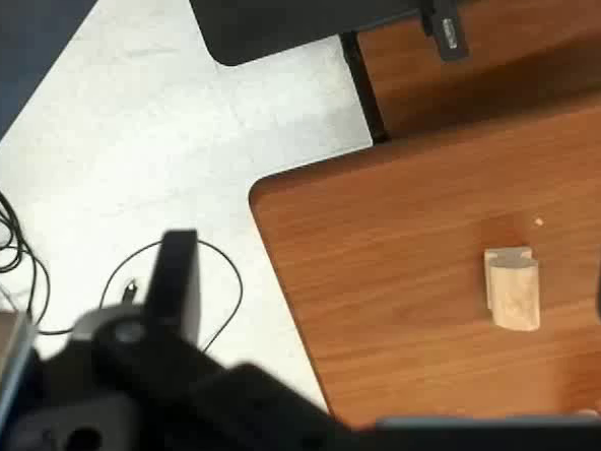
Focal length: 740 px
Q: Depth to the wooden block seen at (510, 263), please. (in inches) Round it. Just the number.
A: 21
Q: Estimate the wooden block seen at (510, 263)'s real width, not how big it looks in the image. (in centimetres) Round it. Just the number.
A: 4
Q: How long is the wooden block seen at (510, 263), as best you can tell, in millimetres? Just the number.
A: 57
